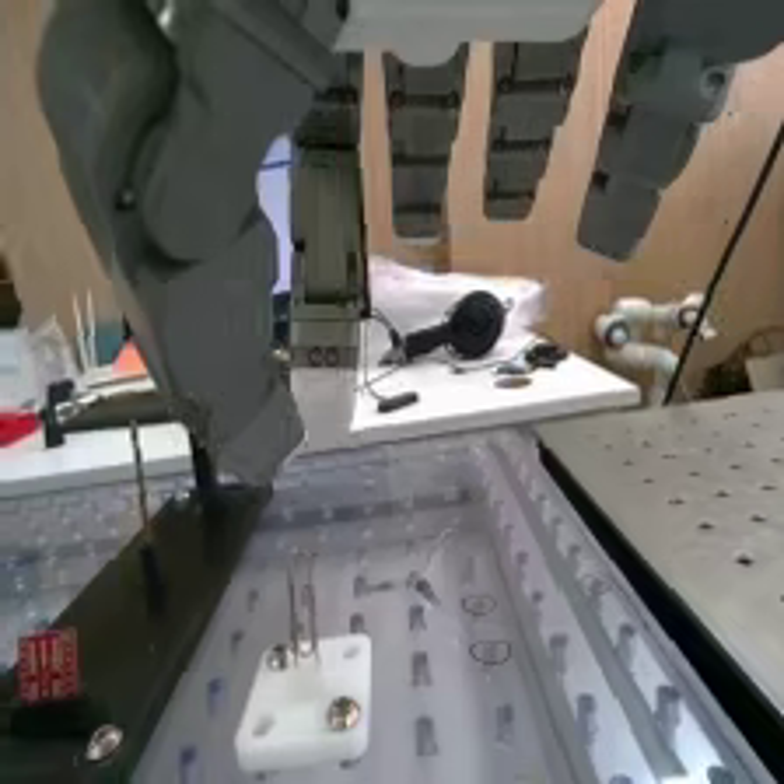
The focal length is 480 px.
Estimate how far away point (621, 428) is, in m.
0.355
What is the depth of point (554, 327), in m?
2.574
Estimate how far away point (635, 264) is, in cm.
266.8
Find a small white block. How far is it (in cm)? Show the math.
Location: (306, 705)
Edges: (246, 703), (369, 703)
Size in pixels = 369 − 246 = 123 px
True size ≈ 4.1 cm
Depth = focal length × true size ÷ size in pixels = 480 × 4.1 ÷ 123 = 16.0 cm
